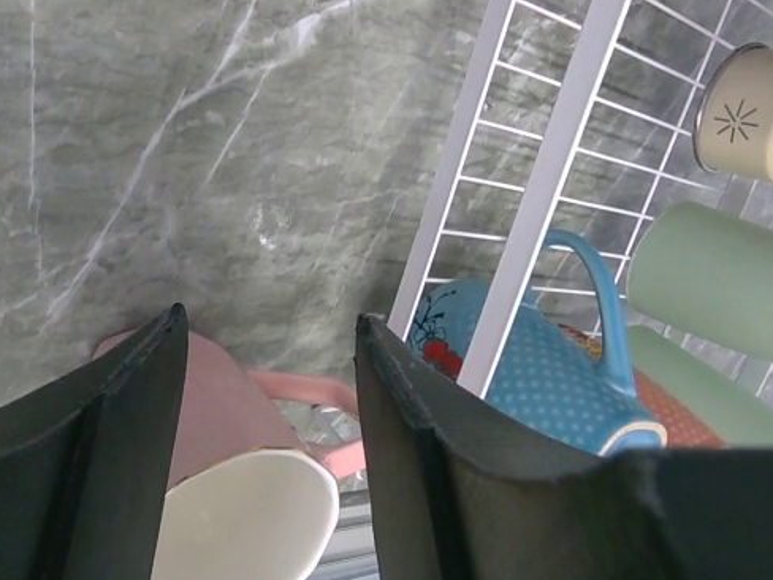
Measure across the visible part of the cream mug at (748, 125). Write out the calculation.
True size ≈ 7.5 cm
Endpoints: (748, 45), (748, 176)
Apparent size = 176 - 45 = 131 px
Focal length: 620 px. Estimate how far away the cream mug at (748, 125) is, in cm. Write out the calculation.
Depth = focal length × true size / apparent size = 620 × 7.5 / 131 = 35.5 cm
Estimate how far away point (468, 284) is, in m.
0.303
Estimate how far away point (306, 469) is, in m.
0.214
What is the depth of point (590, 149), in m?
0.395
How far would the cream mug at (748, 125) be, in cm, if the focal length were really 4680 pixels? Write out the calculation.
Depth = focal length × true size / apparent size = 4680 × 7.5 / 131 = 267.9 cm
